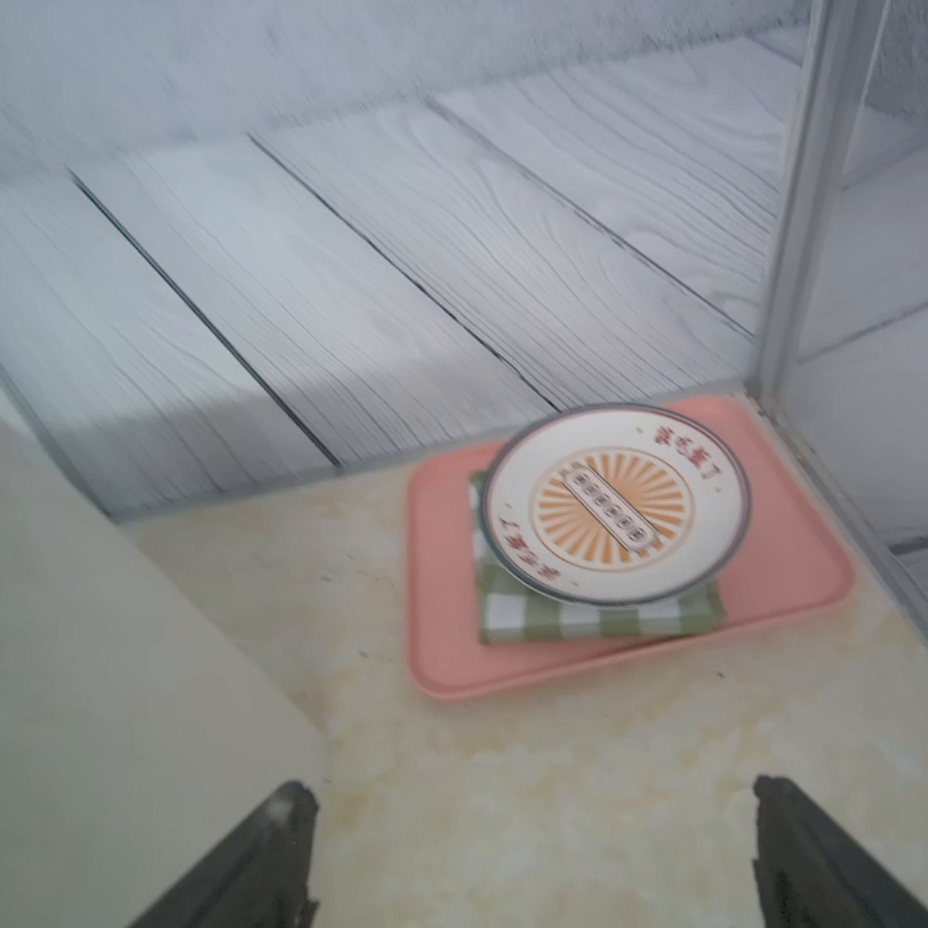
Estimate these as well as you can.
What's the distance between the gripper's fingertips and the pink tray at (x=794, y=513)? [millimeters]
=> Distance is 342mm.
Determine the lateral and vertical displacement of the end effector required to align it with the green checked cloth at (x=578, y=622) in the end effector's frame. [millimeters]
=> Move the gripper 17mm to the right and 128mm down.
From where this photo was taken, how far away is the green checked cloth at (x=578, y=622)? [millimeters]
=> Roughly 322mm from the viewpoint.
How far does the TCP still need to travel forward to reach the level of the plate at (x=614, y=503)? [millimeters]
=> Around 274mm forward.
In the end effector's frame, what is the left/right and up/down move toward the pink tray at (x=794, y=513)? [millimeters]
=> In the gripper's frame, pointing the fingers straight at the pink tray at (x=794, y=513) calls for a shift of 180mm to the right and 102mm down.
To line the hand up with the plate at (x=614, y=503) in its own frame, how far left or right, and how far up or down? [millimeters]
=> The in-plane displacement from the gripper axis to the plate at (x=614, y=503) amounts to 48mm to the right and 95mm down.
